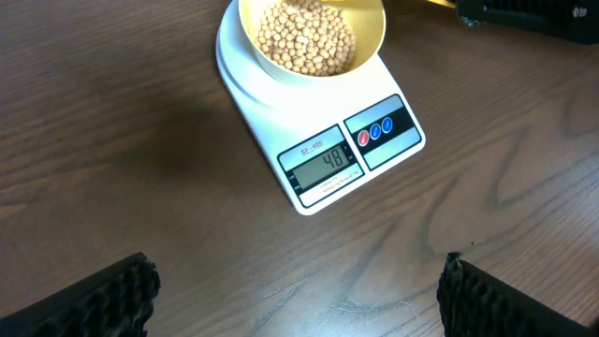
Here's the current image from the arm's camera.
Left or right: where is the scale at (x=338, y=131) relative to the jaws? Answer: Right.
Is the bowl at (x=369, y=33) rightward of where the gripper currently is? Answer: Yes.
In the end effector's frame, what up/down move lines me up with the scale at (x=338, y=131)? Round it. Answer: Down 2 cm.
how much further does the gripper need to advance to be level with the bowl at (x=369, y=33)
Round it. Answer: 22 cm.
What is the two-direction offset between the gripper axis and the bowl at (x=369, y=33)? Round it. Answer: Right 6 cm and up 6 cm.
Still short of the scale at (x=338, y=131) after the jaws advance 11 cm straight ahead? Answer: Yes.
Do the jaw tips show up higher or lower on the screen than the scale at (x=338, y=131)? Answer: Lower.
